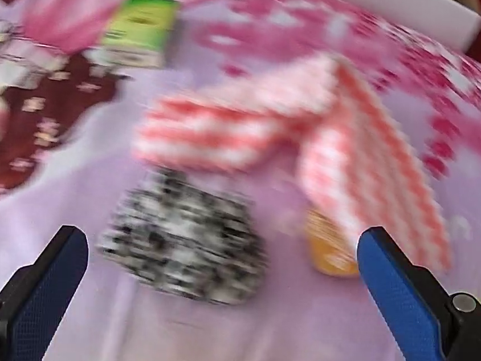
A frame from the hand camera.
Suppose the gripper picks items starting from the bottom of the frame and working up. Which of the black-and-white speckled soft pouch or the green tissue pack does it pick second?
the green tissue pack
For a time-of-flight sensor at the lens, would the black-and-white speckled soft pouch or the green tissue pack return its echo earlier? Answer the black-and-white speckled soft pouch or the green tissue pack.
the black-and-white speckled soft pouch
Turn the image upside down: which of the black-and-white speckled soft pouch or the green tissue pack would now appear lower?
the green tissue pack
